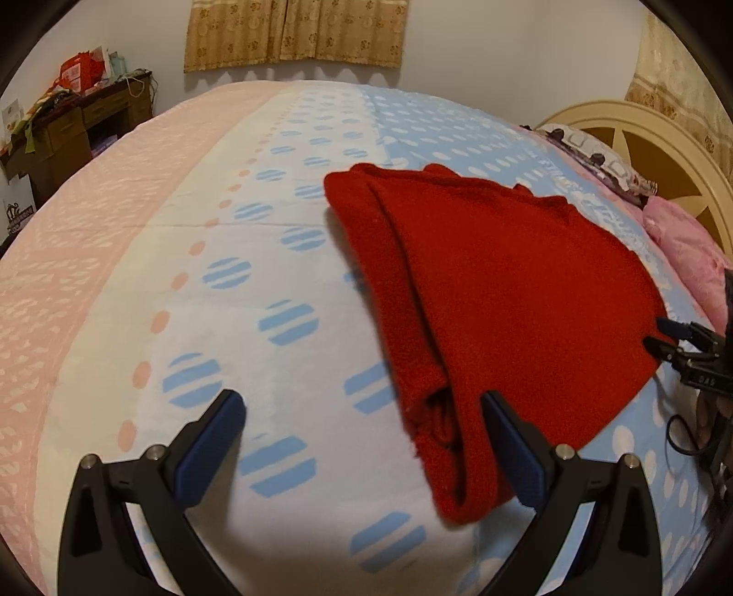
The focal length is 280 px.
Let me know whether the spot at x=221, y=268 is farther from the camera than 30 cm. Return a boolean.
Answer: false
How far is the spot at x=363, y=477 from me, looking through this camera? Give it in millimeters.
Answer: about 96 mm
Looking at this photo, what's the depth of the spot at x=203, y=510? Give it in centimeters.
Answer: about 7.5 cm
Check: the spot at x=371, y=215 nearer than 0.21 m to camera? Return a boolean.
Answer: true
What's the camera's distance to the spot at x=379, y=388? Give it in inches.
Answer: about 4.8 in
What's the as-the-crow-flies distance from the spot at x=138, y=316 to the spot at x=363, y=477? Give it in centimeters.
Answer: about 14.2 cm
